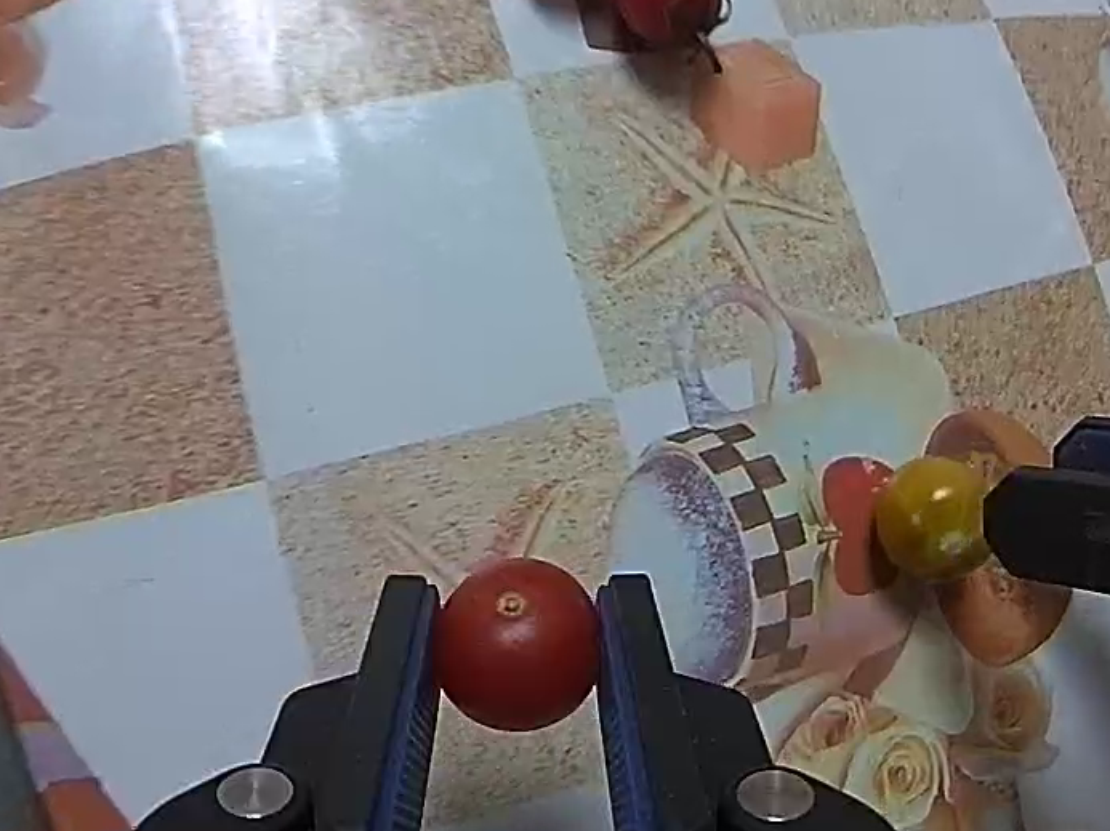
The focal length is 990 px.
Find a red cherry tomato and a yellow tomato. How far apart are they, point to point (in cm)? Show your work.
Red cherry tomato: pixel (513, 641), depth ≈ 10.7 cm
Yellow tomato: pixel (931, 503), depth ≈ 16.8 cm
Offset across the image ≈ 7.6 cm
Depth offset = 16.8 - 10.7 = 6.1 cm
Total distance = √(offset across the image² + depth offset²) = √(7.6² + 6.1²) = 9.7 cm
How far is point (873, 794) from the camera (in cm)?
16.7
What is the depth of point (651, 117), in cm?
19.3
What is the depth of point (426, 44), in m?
0.19
